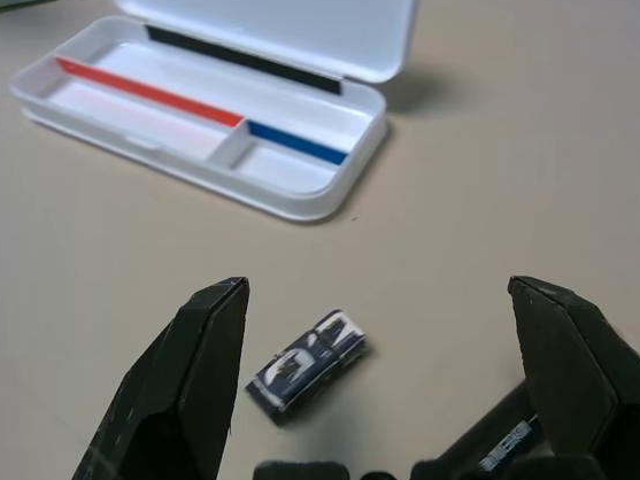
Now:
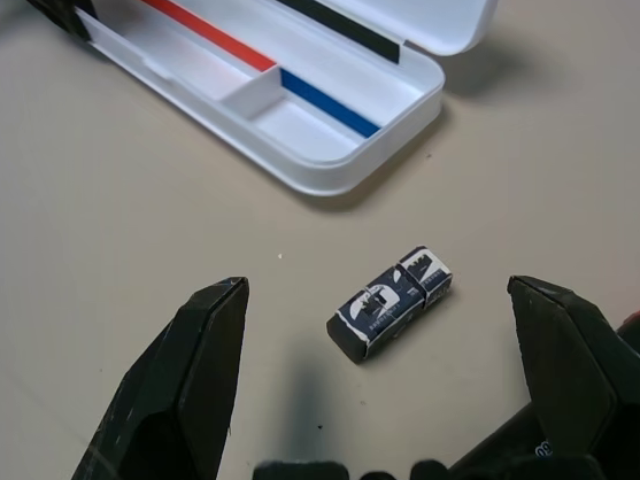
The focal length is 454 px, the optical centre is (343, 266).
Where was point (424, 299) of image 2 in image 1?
[338, 360]
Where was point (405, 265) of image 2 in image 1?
[319, 329]
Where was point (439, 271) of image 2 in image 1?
[352, 333]
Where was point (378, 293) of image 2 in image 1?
[293, 357]
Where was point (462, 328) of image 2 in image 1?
[378, 386]
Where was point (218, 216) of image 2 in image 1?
[151, 287]
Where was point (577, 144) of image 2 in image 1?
[490, 201]
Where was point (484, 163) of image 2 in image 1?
[404, 224]
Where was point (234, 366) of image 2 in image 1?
on the gripper
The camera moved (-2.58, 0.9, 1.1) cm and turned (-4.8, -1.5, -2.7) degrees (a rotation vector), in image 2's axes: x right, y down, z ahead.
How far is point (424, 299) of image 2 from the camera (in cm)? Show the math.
Match in image 1: (338, 360)
Lens distortion: small
Corrected for the turn = (338, 360) rotated by (4.8, 1.5, 2.7) degrees = (346, 321)
Parallax in x = 346 - 424 = -78 px
Pixels from centre = 346 - 343 = 3 px
Depth = (focal length * move right - pixels from centre * move ahead) / parallax = (454 * (-2.58) - 3 * 1.1) / (-78) = (-1171.32 - 3.3) / (-78) = -1174.62 / (-78) = 15.1 cm
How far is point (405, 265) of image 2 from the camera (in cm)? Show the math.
Match in image 1: (319, 329)
Lens distortion: small
Corrected for the turn = (319, 329) rotated by (4.8, 1.5, 2.7) degrees = (329, 290)
Parallax in x = 329 - 405 = -76 px
Pixels from centre = 329 - 343 = -14 px
Depth = (focal length * move right - pixels from centre * move ahead) / parallax = (454 * (-2.58) - (-14) * 1.1) / (-76) = (-1171.32 - (-15.4)) / (-76) = -1155.92 / (-76) = 15.2 cm
